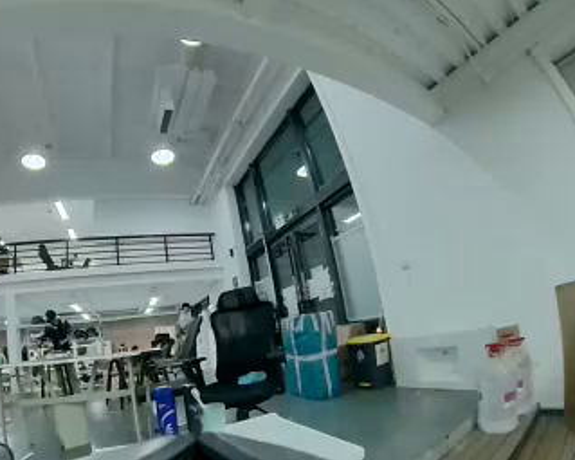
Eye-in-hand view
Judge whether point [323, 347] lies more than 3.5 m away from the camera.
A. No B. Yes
A
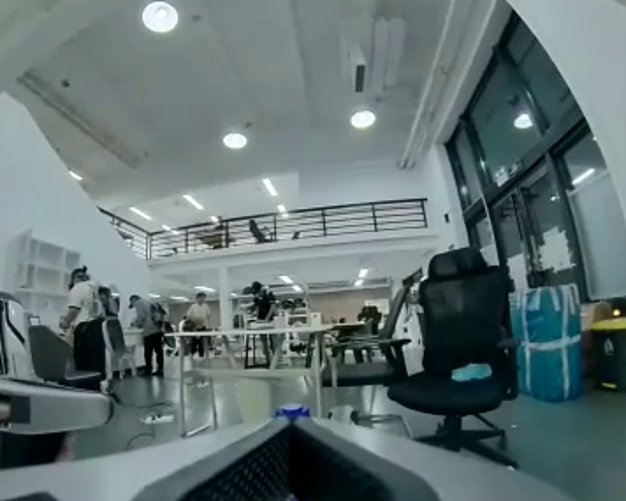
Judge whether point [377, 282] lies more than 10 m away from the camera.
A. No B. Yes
A
